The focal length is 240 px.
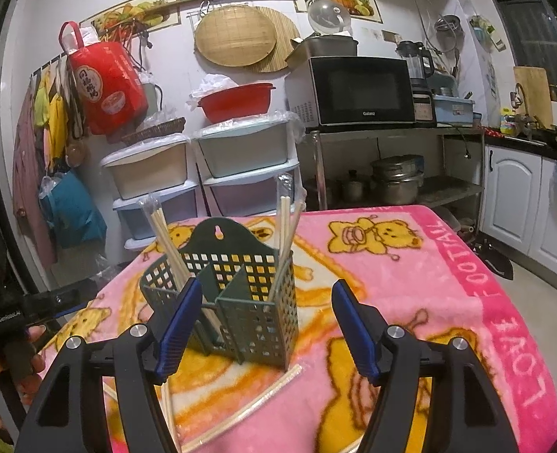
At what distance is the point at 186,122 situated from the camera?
95.1 cm

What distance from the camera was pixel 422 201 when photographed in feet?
3.349

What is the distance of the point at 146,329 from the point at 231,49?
1.181 metres

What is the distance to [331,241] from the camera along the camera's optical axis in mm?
516

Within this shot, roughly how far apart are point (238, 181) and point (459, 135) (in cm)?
146.6

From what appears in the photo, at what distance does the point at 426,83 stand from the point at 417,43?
0.208m

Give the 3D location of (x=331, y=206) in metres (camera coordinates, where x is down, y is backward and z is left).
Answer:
(-0.095, -1.111, -0.250)

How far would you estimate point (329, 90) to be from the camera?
73.3 cm

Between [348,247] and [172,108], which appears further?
[172,108]

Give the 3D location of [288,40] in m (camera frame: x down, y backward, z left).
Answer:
(-0.915, -0.922, -0.062)

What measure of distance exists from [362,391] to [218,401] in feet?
0.511

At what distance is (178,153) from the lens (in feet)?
2.493

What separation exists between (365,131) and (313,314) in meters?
0.715

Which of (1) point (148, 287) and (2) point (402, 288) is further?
(2) point (402, 288)

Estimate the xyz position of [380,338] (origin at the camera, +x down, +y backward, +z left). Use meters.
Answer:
(0.042, -0.078, -0.039)

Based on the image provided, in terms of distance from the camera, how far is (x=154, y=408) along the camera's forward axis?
0.046 meters

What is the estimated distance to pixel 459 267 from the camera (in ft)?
1.115

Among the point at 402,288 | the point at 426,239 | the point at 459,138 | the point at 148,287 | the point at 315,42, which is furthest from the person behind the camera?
the point at 459,138

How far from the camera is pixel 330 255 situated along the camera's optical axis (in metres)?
0.465

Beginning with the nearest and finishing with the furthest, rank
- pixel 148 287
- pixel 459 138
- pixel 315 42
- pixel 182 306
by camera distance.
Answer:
1. pixel 182 306
2. pixel 148 287
3. pixel 315 42
4. pixel 459 138

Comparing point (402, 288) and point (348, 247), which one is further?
point (348, 247)

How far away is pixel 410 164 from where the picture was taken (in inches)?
35.64

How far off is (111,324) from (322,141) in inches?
30.78
